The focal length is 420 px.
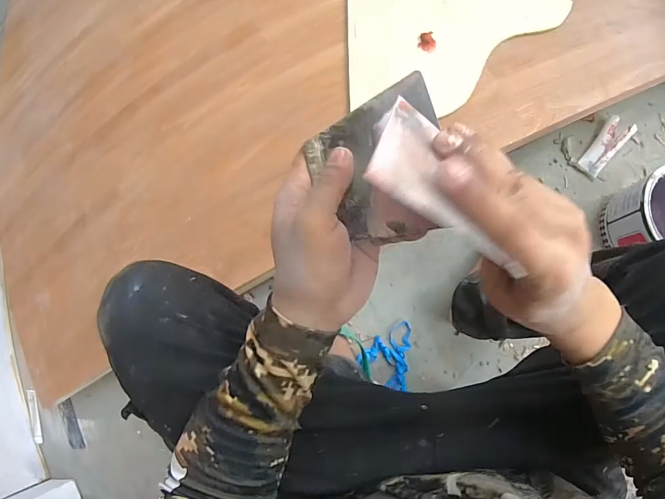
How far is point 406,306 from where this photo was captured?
0.769 meters

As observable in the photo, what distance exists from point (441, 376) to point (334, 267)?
567 mm

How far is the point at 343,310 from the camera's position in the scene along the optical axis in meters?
0.294

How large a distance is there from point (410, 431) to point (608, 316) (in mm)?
213

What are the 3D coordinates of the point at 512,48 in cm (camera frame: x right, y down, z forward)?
(32.6, -39.3, 67.0)

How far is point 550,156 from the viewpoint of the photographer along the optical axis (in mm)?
744

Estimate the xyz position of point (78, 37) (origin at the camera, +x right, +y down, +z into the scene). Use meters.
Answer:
(-0.742, -0.582, 0.885)

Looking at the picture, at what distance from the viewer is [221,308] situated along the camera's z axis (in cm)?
41.5

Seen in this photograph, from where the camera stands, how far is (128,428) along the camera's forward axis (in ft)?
2.946

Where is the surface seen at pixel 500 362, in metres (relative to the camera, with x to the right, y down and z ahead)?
(0.319, 0.219, 0.731)

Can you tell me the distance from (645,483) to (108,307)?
20.98 inches

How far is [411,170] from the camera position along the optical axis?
191 millimetres

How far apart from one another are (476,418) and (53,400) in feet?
3.111

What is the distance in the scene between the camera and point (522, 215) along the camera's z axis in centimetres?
18.7

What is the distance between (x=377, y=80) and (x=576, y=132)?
0.432m

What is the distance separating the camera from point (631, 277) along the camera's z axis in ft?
1.199

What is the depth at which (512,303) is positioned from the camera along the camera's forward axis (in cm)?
22.9
